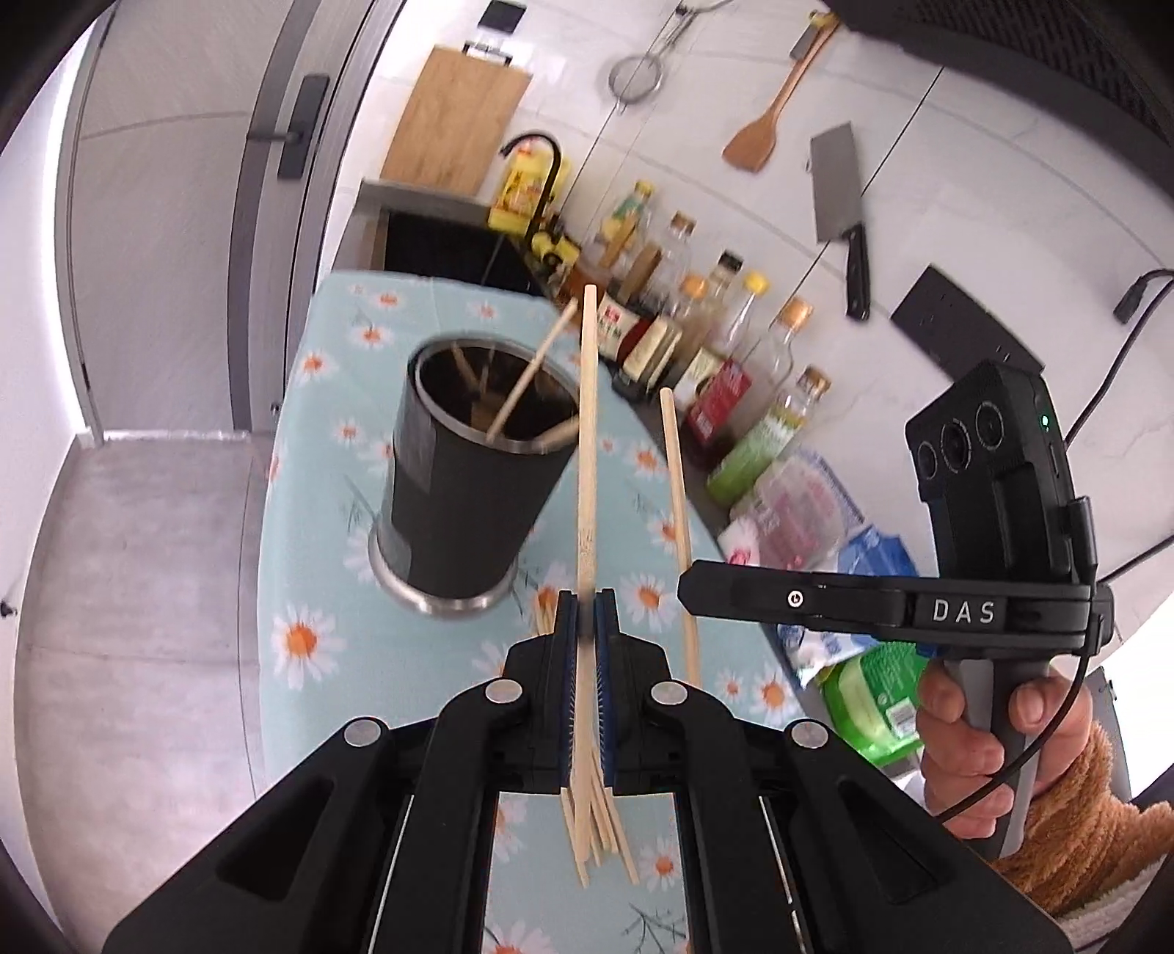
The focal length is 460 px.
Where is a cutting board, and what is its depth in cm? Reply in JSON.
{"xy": [454, 133], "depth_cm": 78.0}
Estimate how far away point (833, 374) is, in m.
0.477
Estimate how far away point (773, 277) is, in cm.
54.0
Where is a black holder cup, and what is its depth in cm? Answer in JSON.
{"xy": [462, 498], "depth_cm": 23.3}
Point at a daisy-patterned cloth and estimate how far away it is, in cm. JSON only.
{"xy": [344, 654], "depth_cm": 25.3}
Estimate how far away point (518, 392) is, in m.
0.285
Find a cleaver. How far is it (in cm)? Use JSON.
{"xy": [837, 190], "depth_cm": 42.0}
